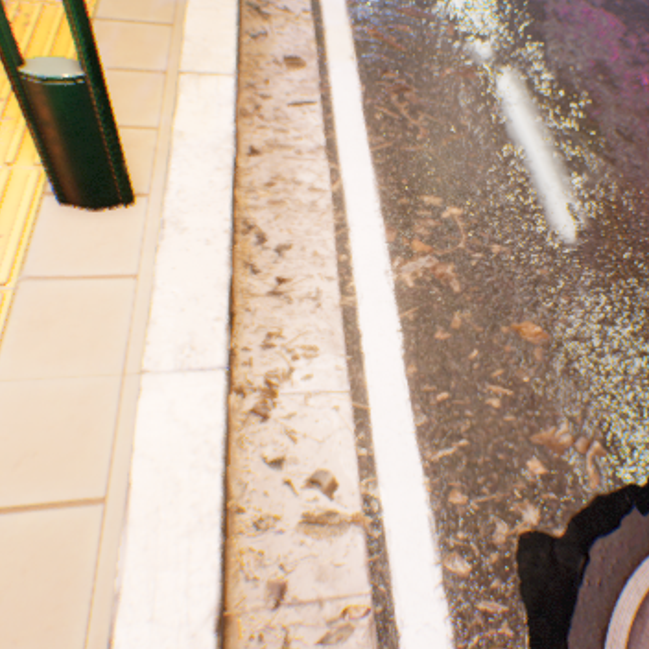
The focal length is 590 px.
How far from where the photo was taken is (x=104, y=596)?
4.94 ft

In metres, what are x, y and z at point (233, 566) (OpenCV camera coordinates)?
(-0.22, 0.63, 1.72)

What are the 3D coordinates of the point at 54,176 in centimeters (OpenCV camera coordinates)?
(-82, -48, 195)

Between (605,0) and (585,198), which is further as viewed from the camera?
(605,0)

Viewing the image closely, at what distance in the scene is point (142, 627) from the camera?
4.85 ft

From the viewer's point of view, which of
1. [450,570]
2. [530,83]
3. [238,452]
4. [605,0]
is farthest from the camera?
[605,0]

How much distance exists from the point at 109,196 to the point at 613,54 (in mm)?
3029

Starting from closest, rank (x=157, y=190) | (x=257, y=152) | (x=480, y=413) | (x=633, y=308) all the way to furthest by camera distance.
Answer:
(x=480, y=413) < (x=157, y=190) < (x=633, y=308) < (x=257, y=152)

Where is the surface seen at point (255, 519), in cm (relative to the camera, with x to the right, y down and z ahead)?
(-18, 53, 179)

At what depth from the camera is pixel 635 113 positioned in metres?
2.97

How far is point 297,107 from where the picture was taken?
272cm

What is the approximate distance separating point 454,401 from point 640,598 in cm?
79

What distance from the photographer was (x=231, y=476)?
183cm

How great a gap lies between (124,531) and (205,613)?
0.27m

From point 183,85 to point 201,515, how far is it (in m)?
1.70

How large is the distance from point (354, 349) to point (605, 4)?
325cm

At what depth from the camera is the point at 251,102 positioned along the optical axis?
2.70 meters

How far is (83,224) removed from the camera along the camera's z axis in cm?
204

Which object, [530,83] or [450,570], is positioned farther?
[530,83]

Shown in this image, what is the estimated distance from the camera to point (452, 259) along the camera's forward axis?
2.34 m

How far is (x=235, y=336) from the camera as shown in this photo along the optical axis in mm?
2068

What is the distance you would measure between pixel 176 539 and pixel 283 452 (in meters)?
0.42

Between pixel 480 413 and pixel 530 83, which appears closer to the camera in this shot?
pixel 480 413
